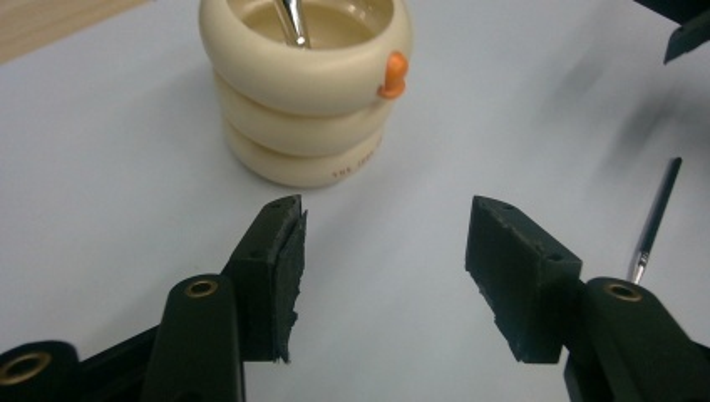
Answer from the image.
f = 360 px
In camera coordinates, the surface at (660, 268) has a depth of 25 centimeters.
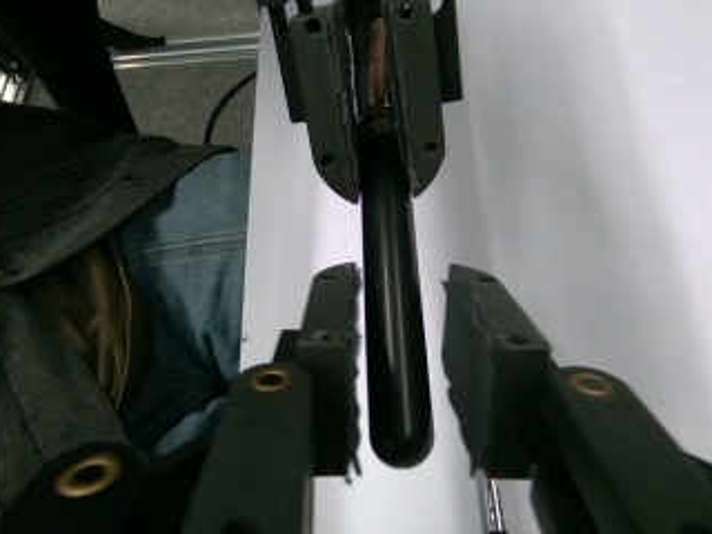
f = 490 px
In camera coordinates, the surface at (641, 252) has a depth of 20 centimeters.
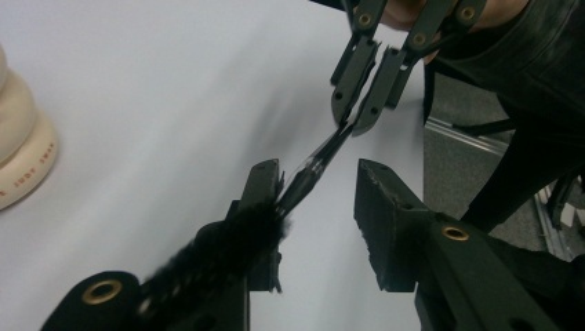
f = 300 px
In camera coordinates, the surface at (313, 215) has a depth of 24 centimeters.
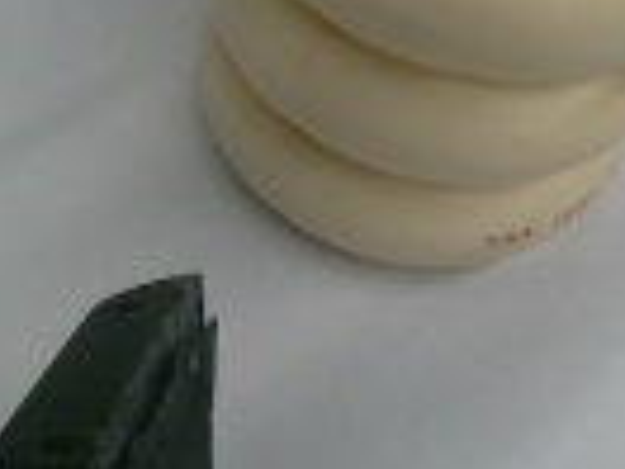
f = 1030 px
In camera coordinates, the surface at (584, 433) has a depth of 22 centimeters.
